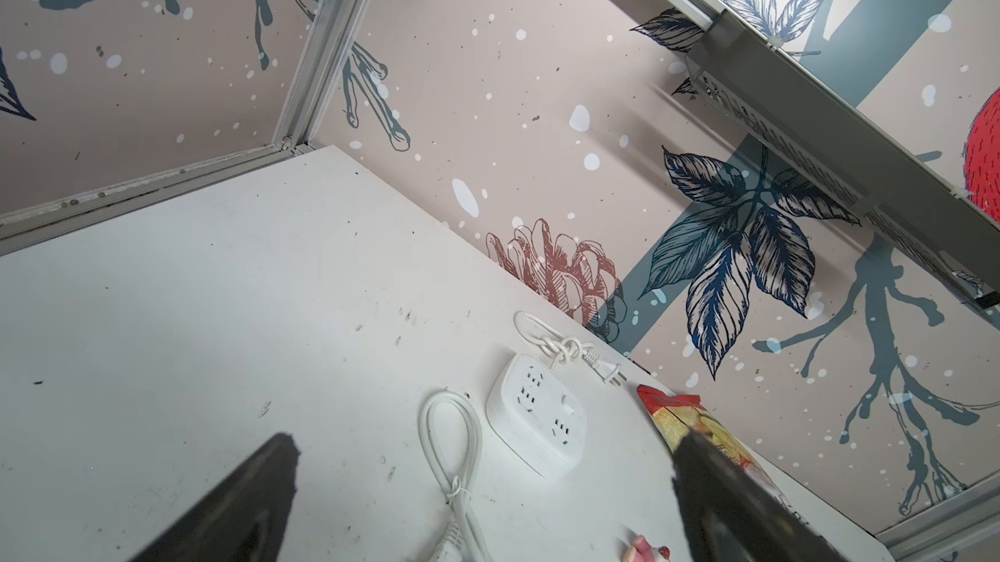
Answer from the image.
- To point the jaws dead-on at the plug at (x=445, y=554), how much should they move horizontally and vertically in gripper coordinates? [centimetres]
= left: 2.3; down: 20.5
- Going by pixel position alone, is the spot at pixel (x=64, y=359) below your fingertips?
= no
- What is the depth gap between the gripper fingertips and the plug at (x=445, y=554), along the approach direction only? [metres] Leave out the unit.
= 0.076
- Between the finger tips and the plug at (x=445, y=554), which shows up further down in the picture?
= the plug at (x=445, y=554)
